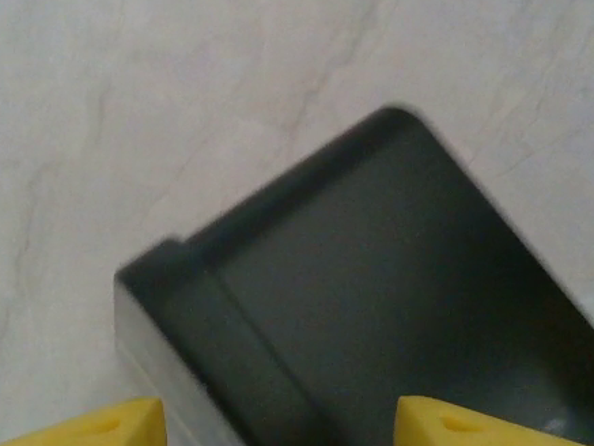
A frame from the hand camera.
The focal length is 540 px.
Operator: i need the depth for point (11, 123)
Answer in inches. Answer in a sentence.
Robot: Judging by eye, point (11, 123) is 11.0 inches from the camera.
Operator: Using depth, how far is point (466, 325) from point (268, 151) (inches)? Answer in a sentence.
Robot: As the crow flies, point (466, 325) to point (268, 151) is 8.4 inches.
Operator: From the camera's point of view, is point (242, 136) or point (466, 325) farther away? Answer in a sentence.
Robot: From the camera's viewpoint, the farther of point (466, 325) and point (242, 136) is point (242, 136).
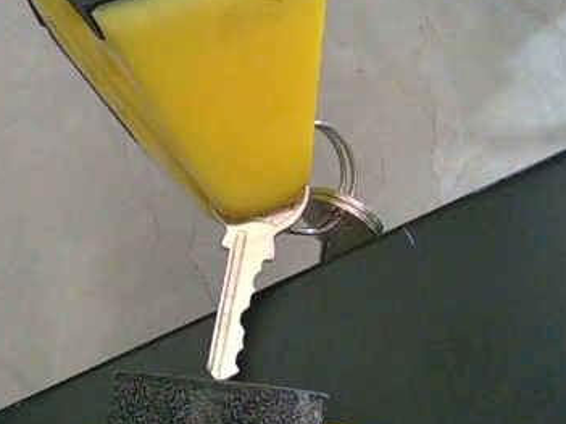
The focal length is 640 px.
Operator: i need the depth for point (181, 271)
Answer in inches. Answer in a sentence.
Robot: Judging by eye, point (181, 271) is 11.6 inches from the camera.
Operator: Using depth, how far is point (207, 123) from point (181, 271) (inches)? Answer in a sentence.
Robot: As the crow flies, point (207, 123) to point (181, 271) is 8.1 inches.
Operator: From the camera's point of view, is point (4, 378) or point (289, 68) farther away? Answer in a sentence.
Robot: From the camera's viewpoint, the farther of point (289, 68) and point (4, 378) is point (4, 378).
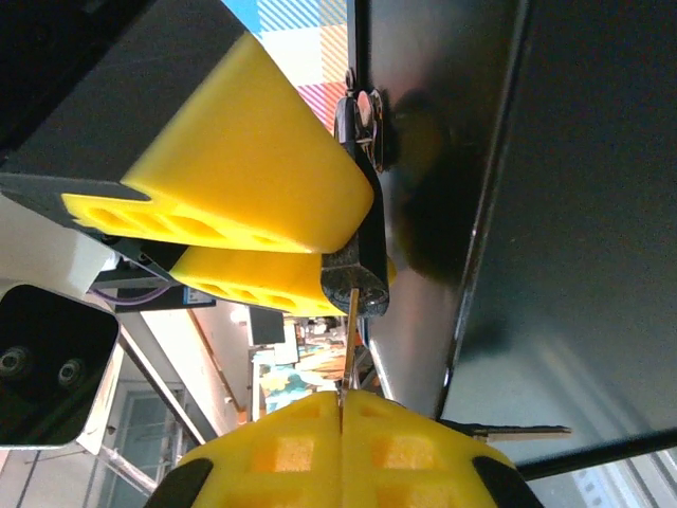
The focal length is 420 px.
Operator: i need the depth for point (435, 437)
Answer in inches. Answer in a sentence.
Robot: Judging by eye, point (435, 437) is 2.7 inches from the camera.
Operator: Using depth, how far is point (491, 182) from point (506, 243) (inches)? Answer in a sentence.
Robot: As the crow flies, point (491, 182) to point (506, 243) is 0.6 inches.
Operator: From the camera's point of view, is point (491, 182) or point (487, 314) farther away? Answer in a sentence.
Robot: From the camera's viewpoint, the farther of point (487, 314) and point (491, 182) is point (487, 314).
